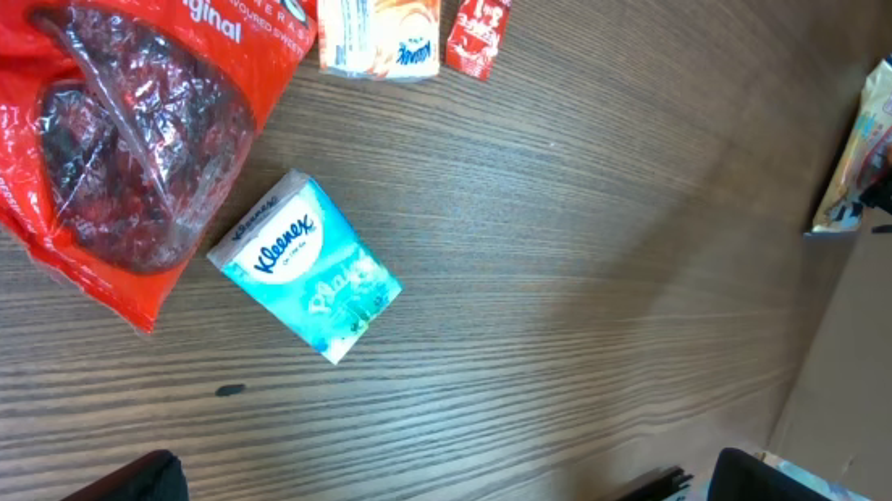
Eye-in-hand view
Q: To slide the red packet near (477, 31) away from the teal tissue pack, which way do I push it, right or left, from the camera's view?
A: Right
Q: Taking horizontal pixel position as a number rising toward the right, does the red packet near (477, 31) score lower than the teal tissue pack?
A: No
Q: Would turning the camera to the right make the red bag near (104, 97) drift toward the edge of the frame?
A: Yes
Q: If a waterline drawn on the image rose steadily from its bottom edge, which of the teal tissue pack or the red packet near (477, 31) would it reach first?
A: The teal tissue pack
